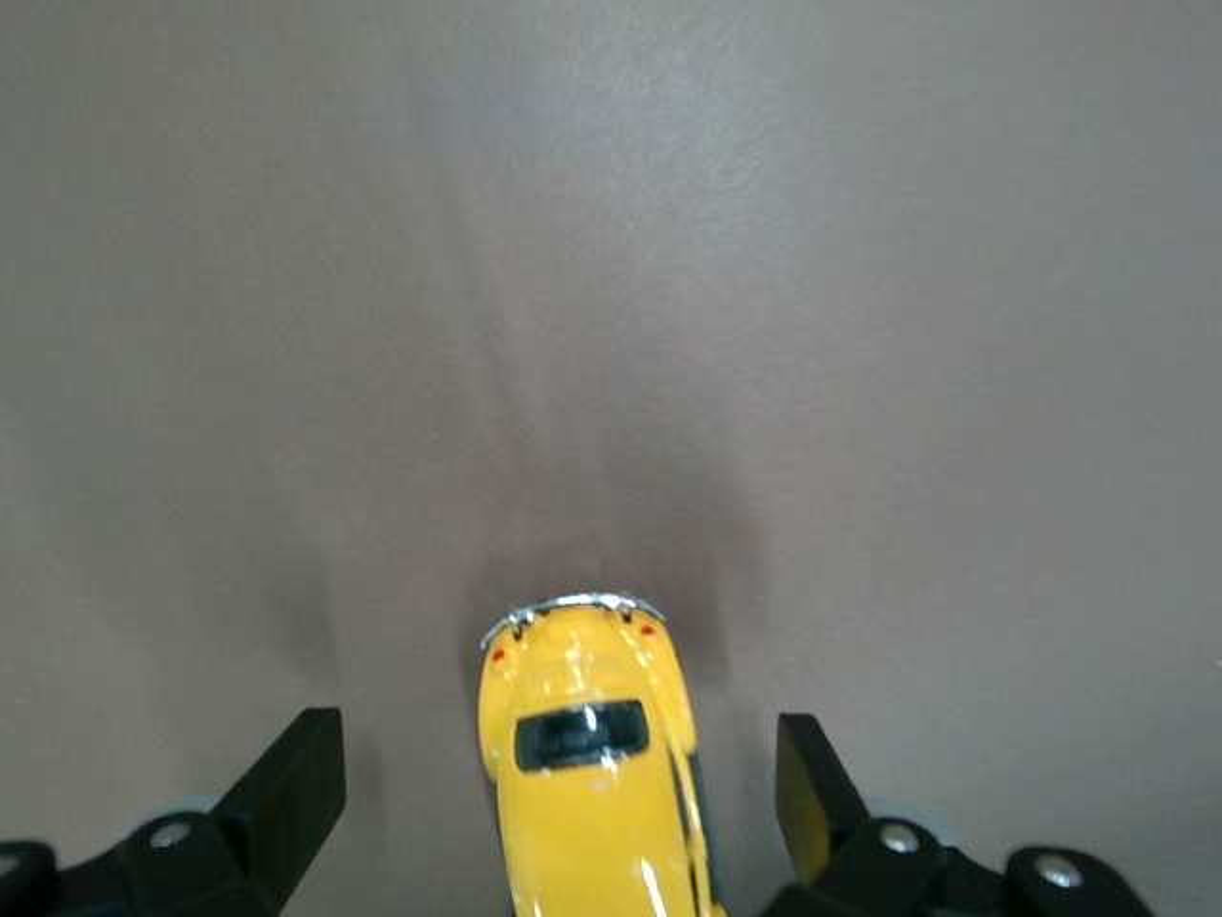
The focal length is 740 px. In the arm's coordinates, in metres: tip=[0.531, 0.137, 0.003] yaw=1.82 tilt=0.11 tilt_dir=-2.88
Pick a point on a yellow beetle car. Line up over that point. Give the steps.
Yellow beetle car: pixel (587, 726)
Where the gripper would land: (566, 730)
Offset right in the picture ≈ 0.005 m
Offset up in the picture ≈ 0.007 m
Picture right, in the arm's axes = (cos(yaw), sin(yaw)) = (cos(1.82), sin(1.82)) = (-0.247, 0.969)
Picture up, in the arm's axes = (-sin(yaw), cos(yaw)) = (-0.969, -0.247)
Move = offset right × picture right + offset up × picture up = 0.005 × (-0.247, 0.969) + 0.007 × (-0.969, -0.247) = (-0.008, 0.003) m
New position = tip + move = (0.531, 0.137) + (-0.008, 0.003) = (0.523, 0.140) m
Distance to move = √((-0.008)² + 0.003²) = 0.009 m
Lined up before the move (within 0.02 m)? 0.009 < 0.02, so yes
